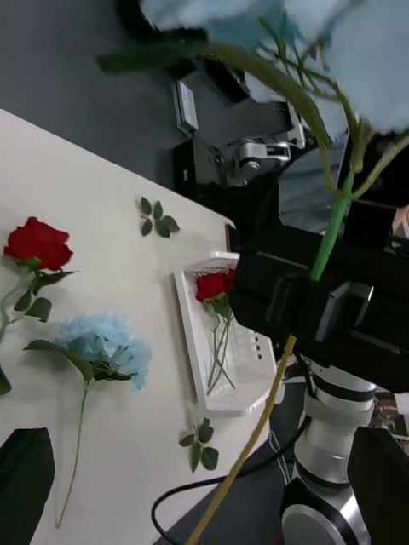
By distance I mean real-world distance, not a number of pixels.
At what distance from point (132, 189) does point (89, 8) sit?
1.93 meters

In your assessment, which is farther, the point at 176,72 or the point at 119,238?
the point at 176,72

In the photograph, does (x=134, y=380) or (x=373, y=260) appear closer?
(x=373, y=260)

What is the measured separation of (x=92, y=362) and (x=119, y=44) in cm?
234.7

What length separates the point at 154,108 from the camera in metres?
2.36

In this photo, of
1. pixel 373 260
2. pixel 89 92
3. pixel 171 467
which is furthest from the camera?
pixel 89 92

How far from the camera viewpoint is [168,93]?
100.96 inches

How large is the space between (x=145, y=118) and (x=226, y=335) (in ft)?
5.98

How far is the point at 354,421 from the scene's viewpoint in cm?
33.6

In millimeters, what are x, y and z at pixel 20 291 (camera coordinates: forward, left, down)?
(476, 262, 27)

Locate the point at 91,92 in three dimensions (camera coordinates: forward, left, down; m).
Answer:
(1.832, 0.614, -1.000)

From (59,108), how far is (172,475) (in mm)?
1670

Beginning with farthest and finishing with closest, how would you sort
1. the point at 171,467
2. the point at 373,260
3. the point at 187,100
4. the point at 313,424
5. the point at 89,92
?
the point at 187,100 → the point at 89,92 → the point at 171,467 → the point at 313,424 → the point at 373,260

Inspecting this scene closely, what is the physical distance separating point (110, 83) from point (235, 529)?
2840 millimetres

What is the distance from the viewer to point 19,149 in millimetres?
529

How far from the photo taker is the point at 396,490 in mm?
82

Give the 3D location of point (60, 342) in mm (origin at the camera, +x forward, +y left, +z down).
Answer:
(480, 204, 101)

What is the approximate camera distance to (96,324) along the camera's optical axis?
0.48 metres

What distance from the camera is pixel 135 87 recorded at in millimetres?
2206

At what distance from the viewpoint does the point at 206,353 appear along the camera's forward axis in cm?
82.8

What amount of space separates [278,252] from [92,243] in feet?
1.63

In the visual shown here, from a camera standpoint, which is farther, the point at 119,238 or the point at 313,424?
the point at 119,238

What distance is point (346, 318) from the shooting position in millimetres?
170
